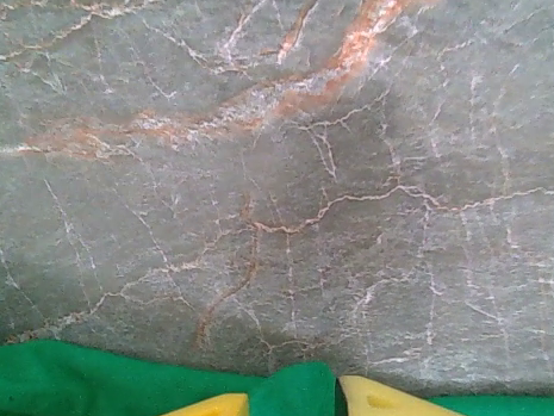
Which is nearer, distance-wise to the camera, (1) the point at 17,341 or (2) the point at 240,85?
(2) the point at 240,85

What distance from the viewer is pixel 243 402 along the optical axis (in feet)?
0.268

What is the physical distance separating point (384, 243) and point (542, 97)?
0.163 feet

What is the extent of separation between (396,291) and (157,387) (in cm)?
6.8

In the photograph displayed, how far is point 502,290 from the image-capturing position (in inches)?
4.57

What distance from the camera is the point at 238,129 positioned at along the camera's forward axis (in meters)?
0.117

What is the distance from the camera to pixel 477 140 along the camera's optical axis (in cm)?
11.1

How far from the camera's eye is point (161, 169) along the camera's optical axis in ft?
0.397

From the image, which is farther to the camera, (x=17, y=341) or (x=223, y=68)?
(x=17, y=341)

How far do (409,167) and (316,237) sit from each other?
0.029 m

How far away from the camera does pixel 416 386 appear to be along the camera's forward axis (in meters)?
0.123

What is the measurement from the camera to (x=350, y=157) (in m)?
0.115

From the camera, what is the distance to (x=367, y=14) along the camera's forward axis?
10.9 centimetres

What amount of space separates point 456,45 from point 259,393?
0.097 m

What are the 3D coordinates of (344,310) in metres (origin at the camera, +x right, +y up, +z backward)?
(0.018, -0.027, -0.122)

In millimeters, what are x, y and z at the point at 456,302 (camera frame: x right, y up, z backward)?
(46, -24, -118)

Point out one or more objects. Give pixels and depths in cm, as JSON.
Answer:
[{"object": "bare grey veined bench", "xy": [291, 157], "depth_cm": 11.7}]
